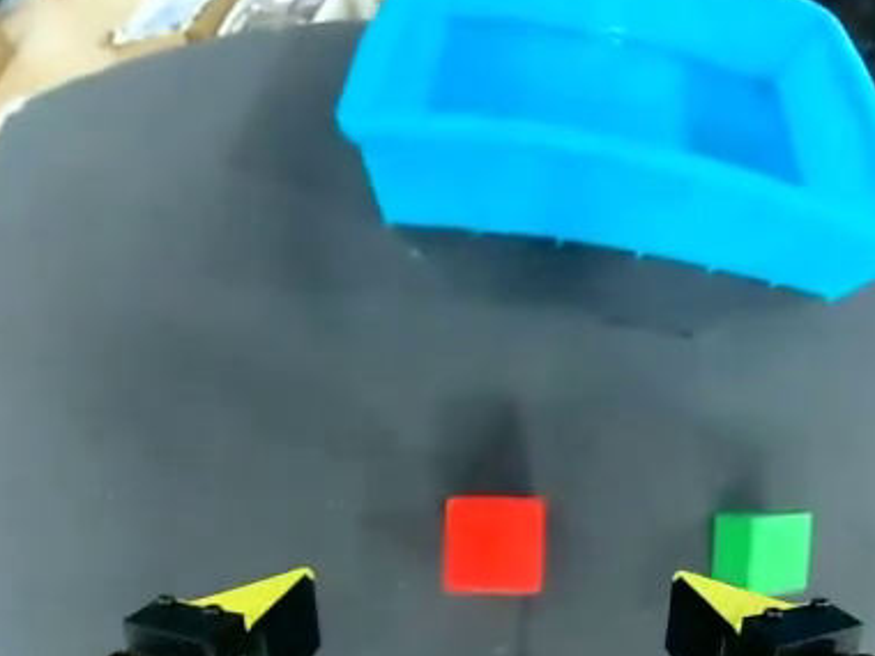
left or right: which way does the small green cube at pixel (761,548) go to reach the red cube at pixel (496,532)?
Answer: left
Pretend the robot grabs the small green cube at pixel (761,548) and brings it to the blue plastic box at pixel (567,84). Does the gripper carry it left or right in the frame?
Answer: left
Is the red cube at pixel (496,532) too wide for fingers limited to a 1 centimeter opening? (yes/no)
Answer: yes
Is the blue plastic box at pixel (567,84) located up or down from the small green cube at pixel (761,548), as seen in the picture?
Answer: up
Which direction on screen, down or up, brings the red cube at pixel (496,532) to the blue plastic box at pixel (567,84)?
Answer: up
